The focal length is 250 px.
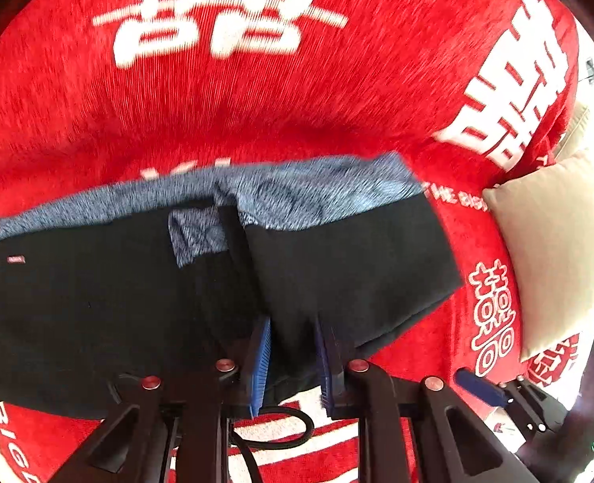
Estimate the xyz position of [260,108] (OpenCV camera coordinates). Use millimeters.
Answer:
(-33, -123, 204)

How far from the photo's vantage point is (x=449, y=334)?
0.253 m

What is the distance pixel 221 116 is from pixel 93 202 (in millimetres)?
140

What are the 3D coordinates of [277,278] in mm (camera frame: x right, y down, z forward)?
(-12, 23, 153)

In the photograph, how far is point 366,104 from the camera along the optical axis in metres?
0.216

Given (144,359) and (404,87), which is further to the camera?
(404,87)

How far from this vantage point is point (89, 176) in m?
0.191

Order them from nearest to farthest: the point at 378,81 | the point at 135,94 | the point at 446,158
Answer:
the point at 135,94
the point at 378,81
the point at 446,158

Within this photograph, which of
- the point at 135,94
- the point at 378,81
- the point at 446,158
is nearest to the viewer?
the point at 135,94

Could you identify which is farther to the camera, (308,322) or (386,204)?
(386,204)

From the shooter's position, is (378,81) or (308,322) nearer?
(308,322)

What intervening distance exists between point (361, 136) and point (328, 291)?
20.0 cm

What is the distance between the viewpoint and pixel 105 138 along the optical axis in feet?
0.562

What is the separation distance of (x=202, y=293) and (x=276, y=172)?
4.38 inches

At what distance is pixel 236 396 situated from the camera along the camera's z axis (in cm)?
6.6

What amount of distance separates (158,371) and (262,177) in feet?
0.570

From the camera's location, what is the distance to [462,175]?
37.7 centimetres

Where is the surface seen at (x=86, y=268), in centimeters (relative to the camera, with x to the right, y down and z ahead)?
(-18.4, 2.1, 15.7)

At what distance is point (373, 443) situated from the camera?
1.78 inches

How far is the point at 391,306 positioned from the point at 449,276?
0.250ft

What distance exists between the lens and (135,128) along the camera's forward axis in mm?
178

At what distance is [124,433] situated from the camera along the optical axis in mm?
43

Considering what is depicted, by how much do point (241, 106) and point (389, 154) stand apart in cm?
15.3
